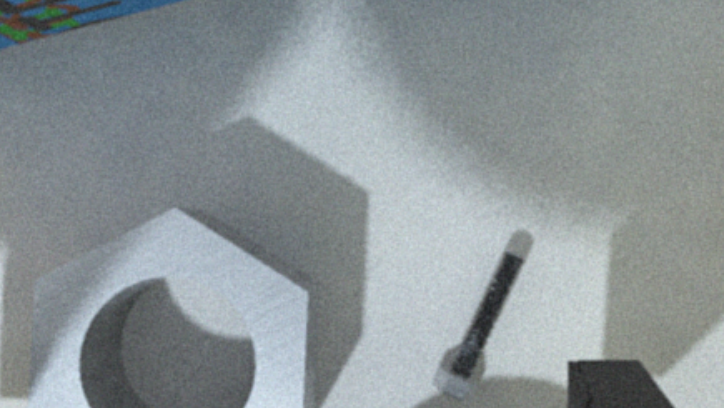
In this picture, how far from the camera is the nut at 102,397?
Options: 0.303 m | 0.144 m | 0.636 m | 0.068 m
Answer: 0.144 m
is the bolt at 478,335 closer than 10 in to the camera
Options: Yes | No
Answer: Yes
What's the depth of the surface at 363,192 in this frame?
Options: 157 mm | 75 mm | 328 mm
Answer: 157 mm
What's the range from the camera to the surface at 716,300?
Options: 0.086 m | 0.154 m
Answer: 0.154 m
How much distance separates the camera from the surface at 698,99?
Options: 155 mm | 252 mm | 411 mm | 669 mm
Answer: 155 mm
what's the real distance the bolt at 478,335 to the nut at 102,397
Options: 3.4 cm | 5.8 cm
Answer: 5.8 cm
